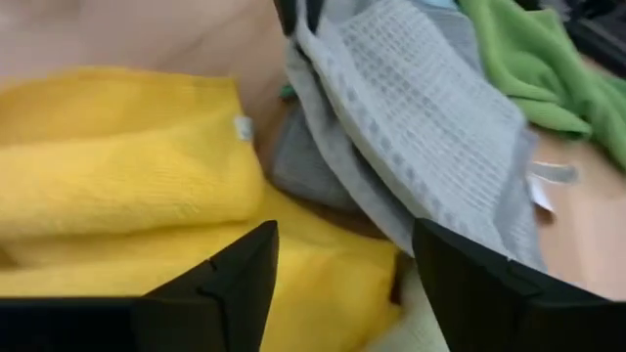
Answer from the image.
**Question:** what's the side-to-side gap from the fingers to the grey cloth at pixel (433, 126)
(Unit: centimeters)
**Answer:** right: 6.1

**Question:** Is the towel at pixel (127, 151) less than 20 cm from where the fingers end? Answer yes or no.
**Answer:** yes

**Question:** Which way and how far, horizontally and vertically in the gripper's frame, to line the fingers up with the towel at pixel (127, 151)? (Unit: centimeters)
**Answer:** left: 8.2 and up: 2.3

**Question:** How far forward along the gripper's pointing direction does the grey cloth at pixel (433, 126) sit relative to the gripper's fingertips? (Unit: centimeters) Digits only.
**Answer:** 9.3

